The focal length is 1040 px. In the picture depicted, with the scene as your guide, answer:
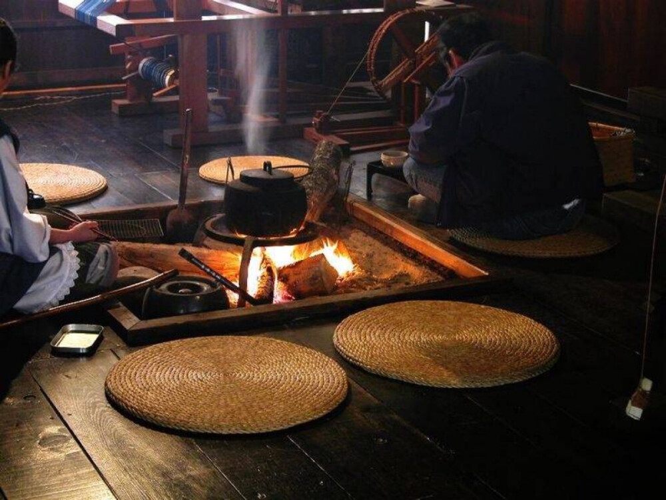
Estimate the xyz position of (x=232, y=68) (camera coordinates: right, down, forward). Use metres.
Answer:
(-0.82, -1.48, 8.51)

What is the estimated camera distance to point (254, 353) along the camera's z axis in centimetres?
347

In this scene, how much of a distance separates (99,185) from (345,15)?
2.21 metres

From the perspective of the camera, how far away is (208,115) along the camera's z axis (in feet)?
23.3

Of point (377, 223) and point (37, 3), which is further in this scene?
point (37, 3)

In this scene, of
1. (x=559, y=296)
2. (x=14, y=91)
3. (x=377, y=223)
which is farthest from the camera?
(x=14, y=91)

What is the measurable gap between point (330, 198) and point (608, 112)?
2468 mm

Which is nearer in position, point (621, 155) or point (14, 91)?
point (621, 155)

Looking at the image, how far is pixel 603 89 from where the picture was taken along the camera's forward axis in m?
6.85

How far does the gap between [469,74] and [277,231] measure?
41.8 inches

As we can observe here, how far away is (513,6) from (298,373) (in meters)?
4.86

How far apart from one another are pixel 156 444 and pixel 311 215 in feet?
7.16

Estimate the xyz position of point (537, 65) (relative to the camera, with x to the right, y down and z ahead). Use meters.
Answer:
(0.89, -0.81, 4.55)

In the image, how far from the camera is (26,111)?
7672mm

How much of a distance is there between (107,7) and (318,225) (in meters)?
2.92

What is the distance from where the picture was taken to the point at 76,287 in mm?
3803

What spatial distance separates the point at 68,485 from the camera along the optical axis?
104 inches

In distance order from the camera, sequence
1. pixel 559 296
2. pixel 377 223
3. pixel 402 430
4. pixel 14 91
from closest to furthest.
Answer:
pixel 402 430
pixel 559 296
pixel 377 223
pixel 14 91

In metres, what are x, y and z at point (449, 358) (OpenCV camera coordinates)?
(0.39, 0.36, 3.48)

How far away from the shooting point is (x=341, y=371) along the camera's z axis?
335 centimetres

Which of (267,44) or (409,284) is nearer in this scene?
(409,284)

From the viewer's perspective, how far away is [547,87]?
4.55 metres

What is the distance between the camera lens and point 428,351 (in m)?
3.53
